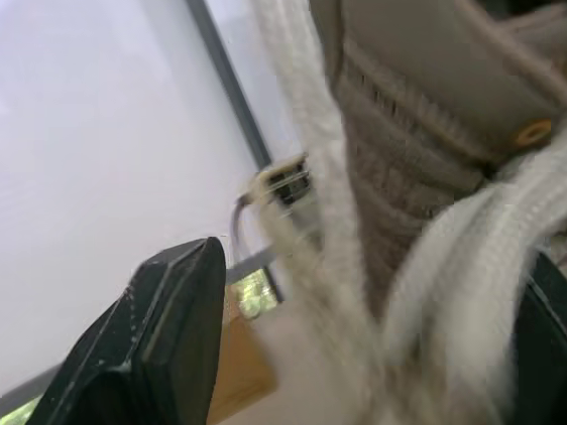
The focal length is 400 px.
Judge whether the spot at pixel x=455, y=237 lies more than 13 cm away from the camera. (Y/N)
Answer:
N
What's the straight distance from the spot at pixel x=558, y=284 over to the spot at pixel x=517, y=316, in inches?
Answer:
0.3 in
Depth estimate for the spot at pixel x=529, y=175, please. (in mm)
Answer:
66 mm
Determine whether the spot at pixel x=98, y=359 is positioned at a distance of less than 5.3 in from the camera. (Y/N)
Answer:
Y
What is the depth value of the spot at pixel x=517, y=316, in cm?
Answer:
6.5 cm
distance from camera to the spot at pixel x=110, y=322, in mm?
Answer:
64 mm
